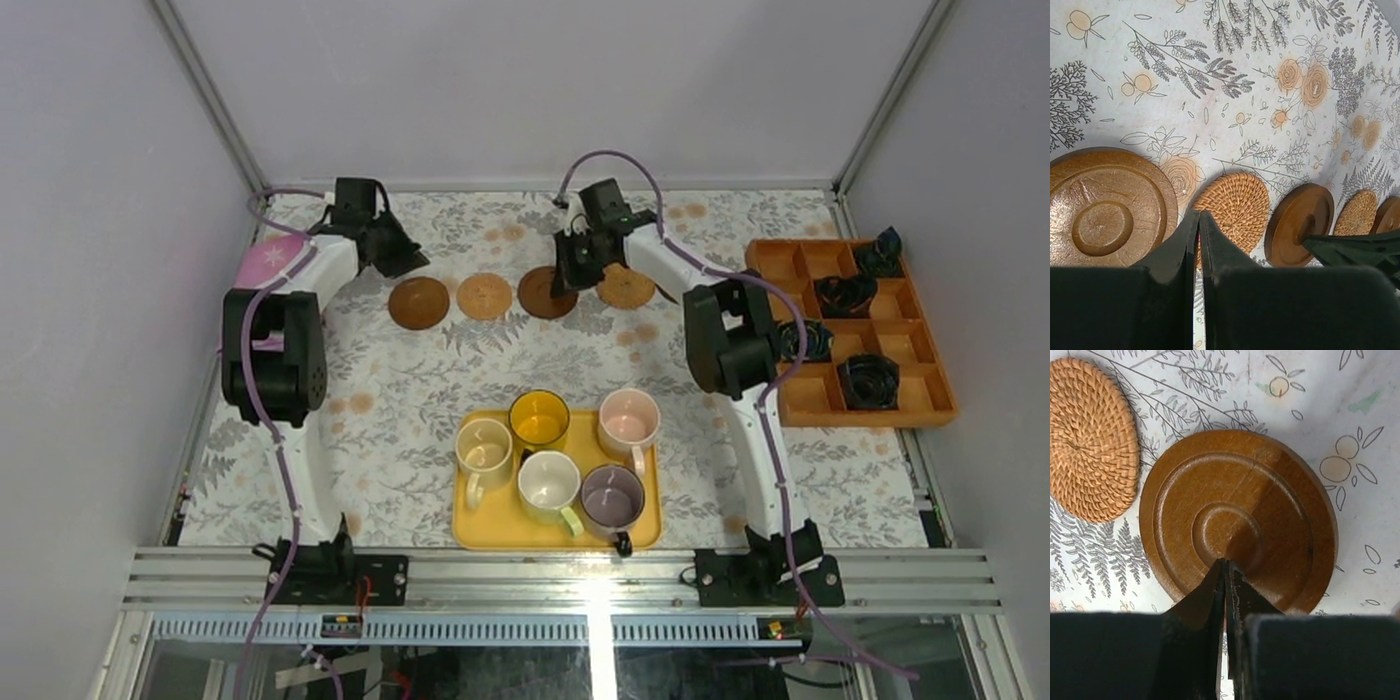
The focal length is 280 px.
Give the depth of the dark coaster located at (1094,212) relative to the camera.
Options: 34 cm | 18 cm
18 cm
Tell me if the spot at pixel (1332,104) is farther away than the spot at pixel (1369,122).
Options: Yes | No
No
From this vantage point, how far off is the spot at pixel (1207,141)?
Options: 23 cm | 10 cm | 5 cm | 49 cm
23 cm
